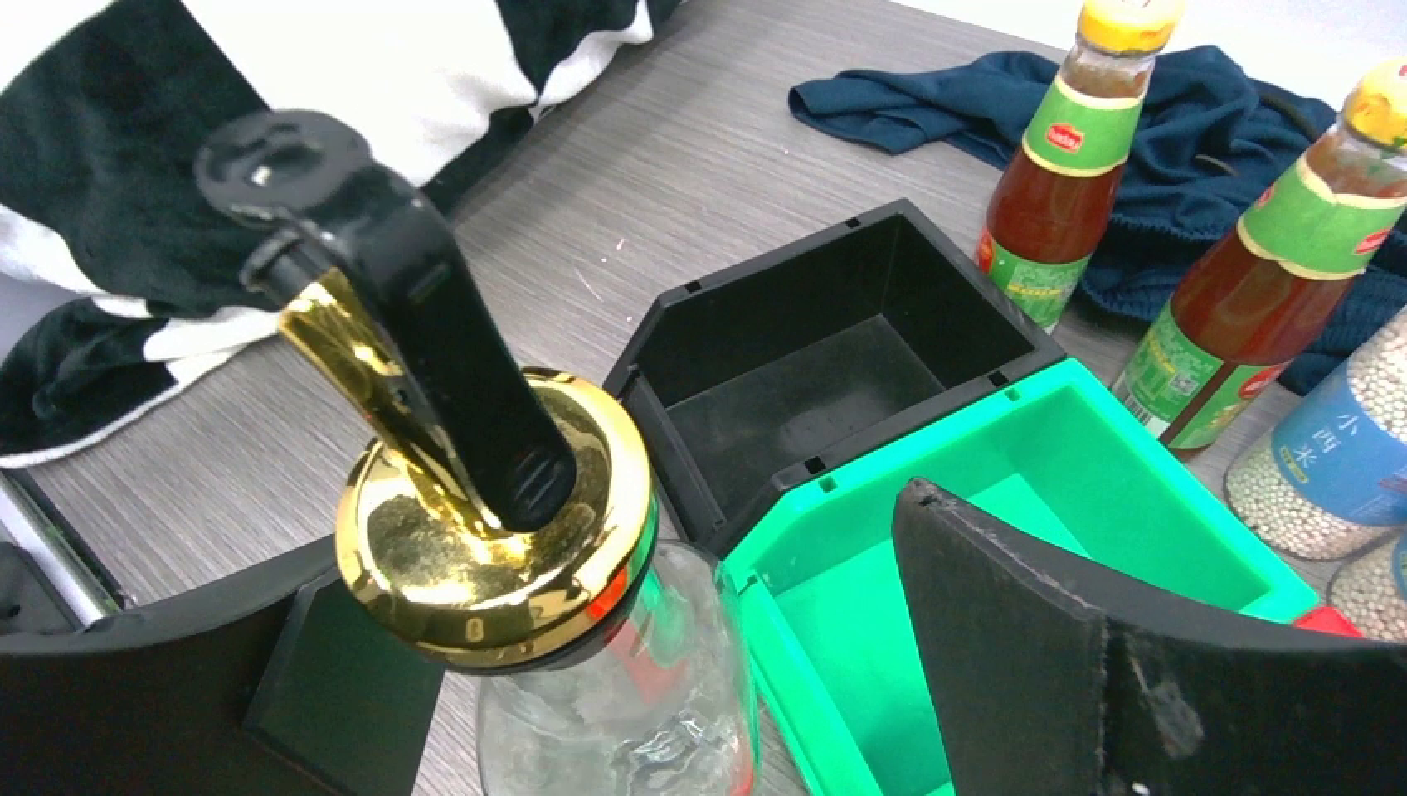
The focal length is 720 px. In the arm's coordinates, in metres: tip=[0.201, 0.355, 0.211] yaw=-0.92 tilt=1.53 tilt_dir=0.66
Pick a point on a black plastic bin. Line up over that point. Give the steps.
Black plastic bin: pixel (842, 339)
Spot straight below the gripper: (731, 726)
Error right in the picture ≈ 0.071 m
Error up in the picture ≈ 0.206 m
Picture right, in the arm's axes = (cos(yaw), sin(yaw)) = (cos(-0.92), sin(-0.92)) = (0.606, -0.796)
Picture up, in the arm's axes = (-sin(yaw), cos(yaw)) = (0.796, 0.606)
Move = error right · picture right + error up · picture up = 0.071 · (0.606, -0.796) + 0.206 · (0.796, 0.606) = (0.207, 0.068) m
New position = tip + move = (0.201, 0.355) + (0.207, 0.068) = (0.408, 0.423) m
Length of the move = √(0.207² + 0.068²) = 0.218 m
Already lined up (within 0.02 m)? 0.218 ≥ 0.02, so no
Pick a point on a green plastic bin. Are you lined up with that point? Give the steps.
Green plastic bin: pixel (1042, 451)
Spot straight below the gripper: (731, 726)
Error right in the picture ≈ 0.148 m
Error up in the picture ≈ 0.107 m
Picture right, in the arm's axes = (cos(yaw), sin(yaw)) = (cos(-0.92), sin(-0.92)) = (0.606, -0.796)
Picture up, in the arm's axes = (-sin(yaw), cos(yaw)) = (0.796, 0.606)
Move = error right · picture right + error up · picture up = 0.148 · (0.606, -0.796) + 0.107 · (0.796, 0.606) = (0.175, -0.053) m
New position = tip + move = (0.201, 0.355) + (0.175, -0.053) = (0.376, 0.302) m
Length of the move = √(0.175² + (-0.053)²) = 0.183 m
Lined up (within 0.02 m)? 0.183 ≥ 0.02, so no
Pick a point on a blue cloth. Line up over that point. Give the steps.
Blue cloth: pixel (1228, 128)
Spot straight below the gripper: (731, 726)
Error right in the picture ≈ 0.290 m
Error up in the picture ≈ 0.287 m
Picture right, in the arm's axes = (cos(yaw), sin(yaw)) = (cos(-0.92), sin(-0.92)) = (0.606, -0.796)
Picture up, in the arm's axes = (-sin(yaw), cos(yaw)) = (0.796, 0.606)
Move = error right · picture right + error up · picture up = 0.290 · (0.606, -0.796) + 0.287 · (0.796, 0.606) = (0.404, -0.057) m
New position = tip + move = (0.201, 0.355) + (0.404, -0.057) = (0.605, 0.298) m
Length of the move = √(0.404² + (-0.057)²) = 0.408 m
Already lined up (within 0.02 m)? 0.408 ≥ 0.02, so no
